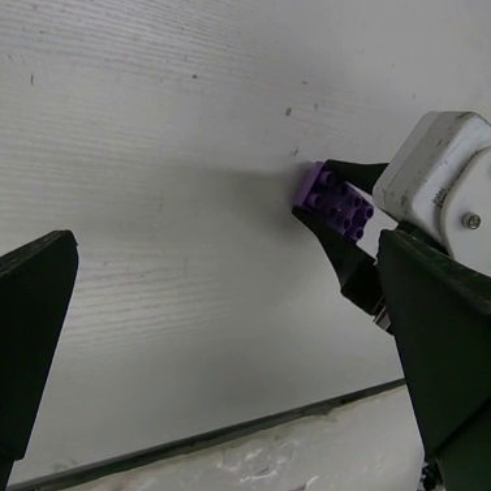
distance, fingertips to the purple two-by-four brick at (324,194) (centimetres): 18
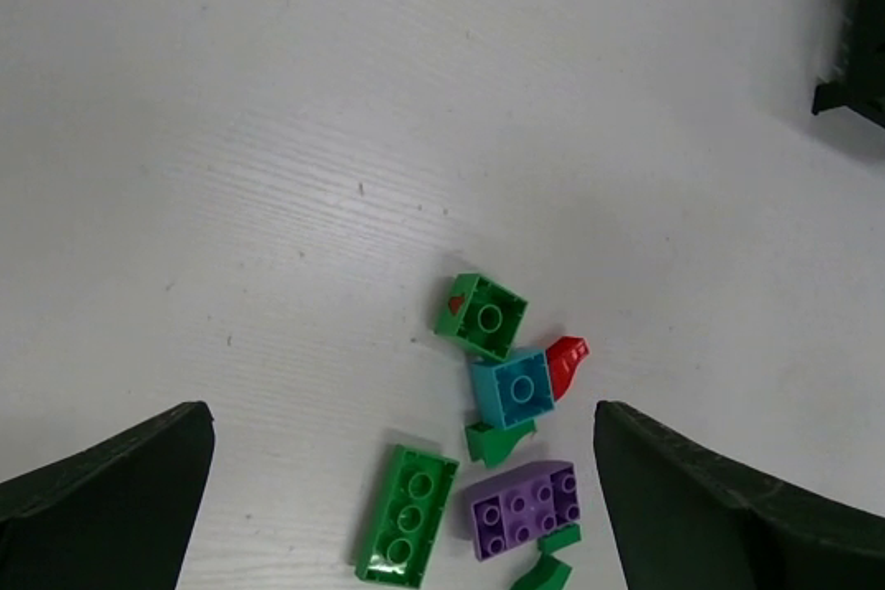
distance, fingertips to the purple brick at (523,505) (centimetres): 19
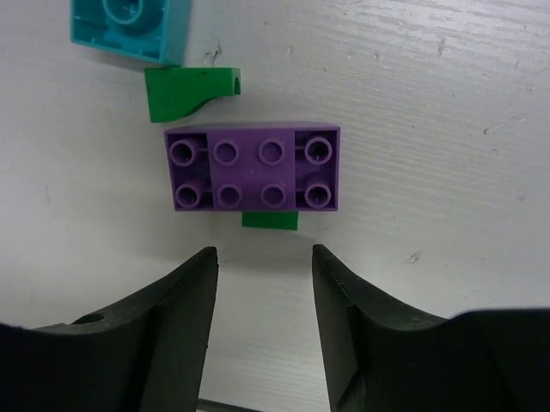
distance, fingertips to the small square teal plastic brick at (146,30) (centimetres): 9
